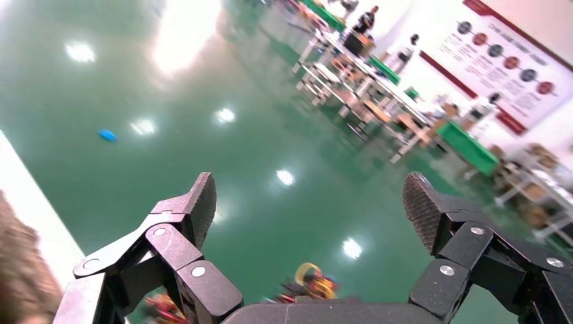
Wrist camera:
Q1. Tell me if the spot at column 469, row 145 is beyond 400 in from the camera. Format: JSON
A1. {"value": false}

